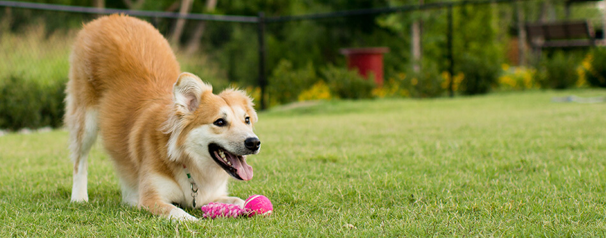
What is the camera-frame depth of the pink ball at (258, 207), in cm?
317.4
